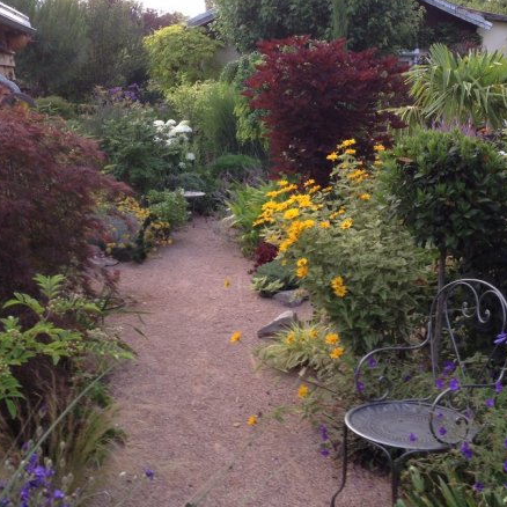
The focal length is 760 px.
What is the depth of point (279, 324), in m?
5.66
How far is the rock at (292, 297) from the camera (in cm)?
663.1
